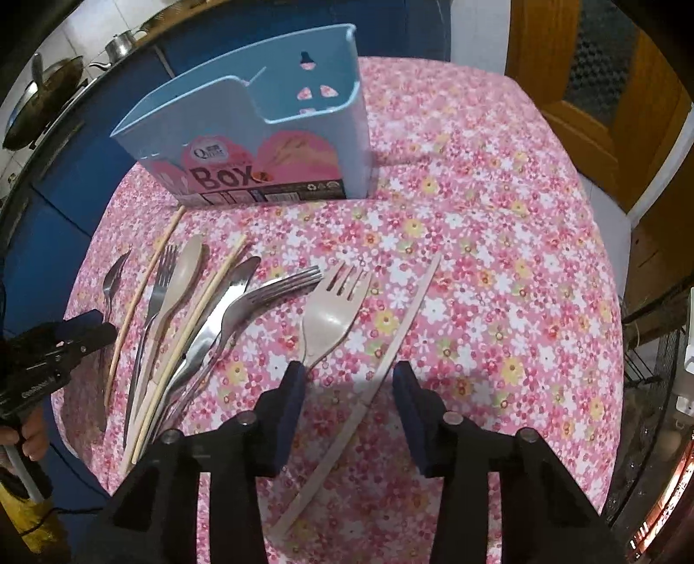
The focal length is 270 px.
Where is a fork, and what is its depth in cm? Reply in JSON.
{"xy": [331, 310], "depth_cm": 14.1}
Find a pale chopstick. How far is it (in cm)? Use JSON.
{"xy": [181, 337], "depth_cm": 14.8}
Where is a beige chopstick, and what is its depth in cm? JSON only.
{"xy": [328, 461], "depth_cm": 11.4}
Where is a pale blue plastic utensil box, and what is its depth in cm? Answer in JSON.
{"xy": [239, 128], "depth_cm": 11.8}
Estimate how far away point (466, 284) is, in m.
0.133
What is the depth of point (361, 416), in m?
0.120
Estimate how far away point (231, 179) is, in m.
0.163
